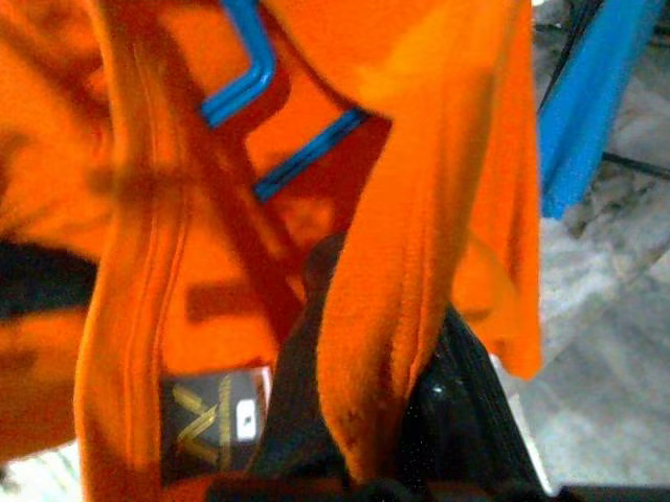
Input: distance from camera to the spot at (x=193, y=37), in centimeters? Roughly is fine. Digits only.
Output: 11
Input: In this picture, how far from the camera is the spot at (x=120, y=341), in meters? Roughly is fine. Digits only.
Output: 0.09
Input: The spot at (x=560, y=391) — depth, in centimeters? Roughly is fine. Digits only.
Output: 73
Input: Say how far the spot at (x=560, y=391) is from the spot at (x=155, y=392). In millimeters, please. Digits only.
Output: 802
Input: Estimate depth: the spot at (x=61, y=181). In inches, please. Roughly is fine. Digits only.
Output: 4
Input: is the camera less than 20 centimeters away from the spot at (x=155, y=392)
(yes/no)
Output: yes
